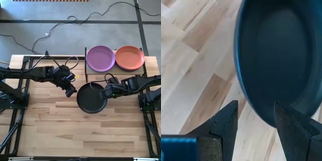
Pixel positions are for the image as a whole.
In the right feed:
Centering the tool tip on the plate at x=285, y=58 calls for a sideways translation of 4.6 centimeters right.
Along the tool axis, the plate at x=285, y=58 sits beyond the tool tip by 10.7 centimeters.
